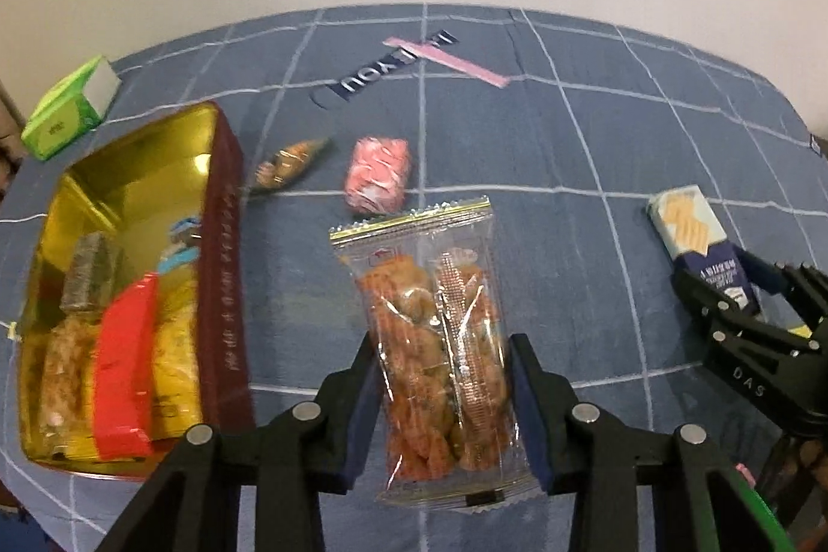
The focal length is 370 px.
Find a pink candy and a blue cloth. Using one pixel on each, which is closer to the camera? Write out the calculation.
Pink candy: at (380, 165), depth ≈ 21.1 cm
Blue cloth: at (606, 116), depth ≈ 28.3 cm
Depths: 21.1 < 28.3
Answer: pink candy
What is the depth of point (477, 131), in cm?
26.2
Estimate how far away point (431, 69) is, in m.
0.301
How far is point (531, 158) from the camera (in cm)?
25.1
